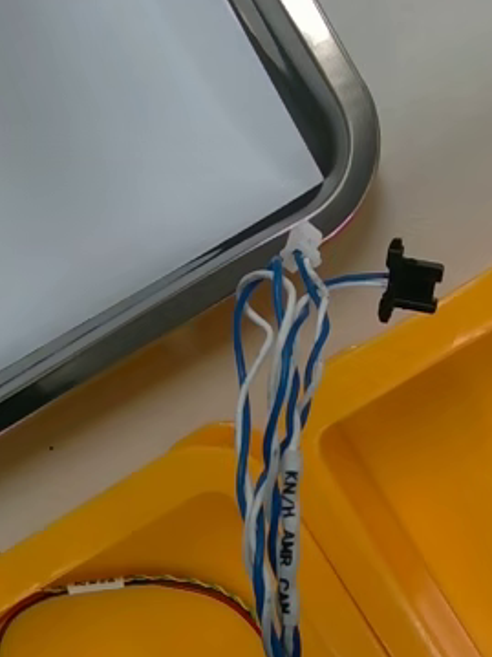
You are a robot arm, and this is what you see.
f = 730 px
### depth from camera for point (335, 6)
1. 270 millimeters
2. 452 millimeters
1

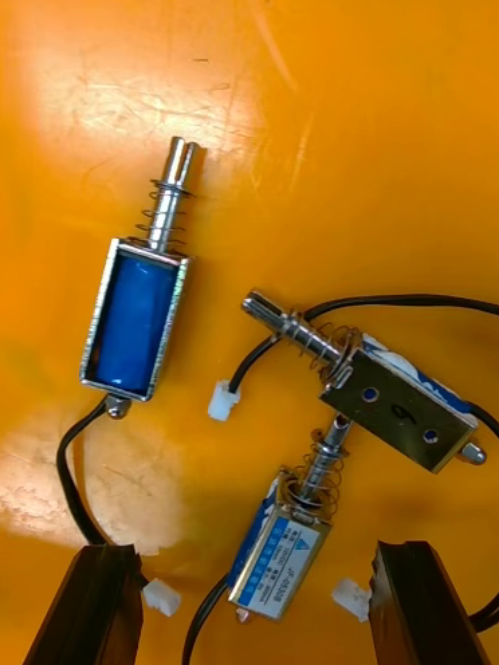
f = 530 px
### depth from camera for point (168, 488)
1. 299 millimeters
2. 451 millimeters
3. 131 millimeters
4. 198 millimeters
3

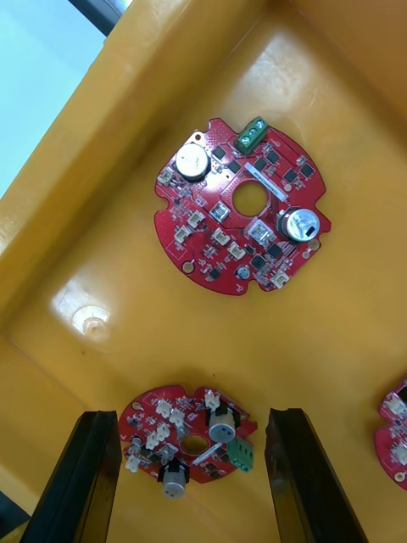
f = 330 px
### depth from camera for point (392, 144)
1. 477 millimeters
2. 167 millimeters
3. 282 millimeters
2

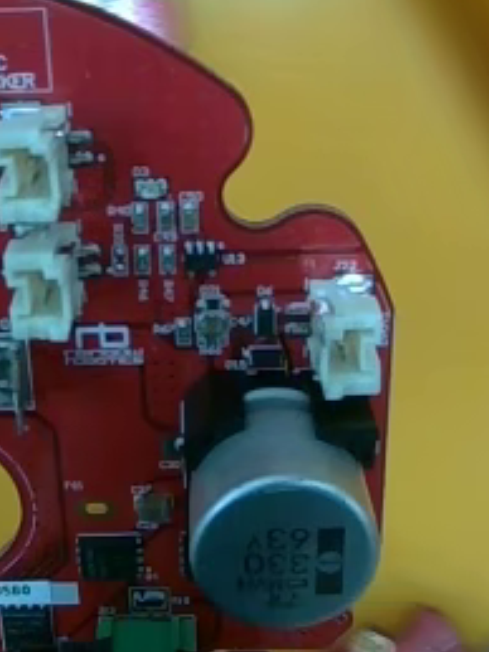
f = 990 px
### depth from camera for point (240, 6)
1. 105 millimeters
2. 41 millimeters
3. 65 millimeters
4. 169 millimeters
4

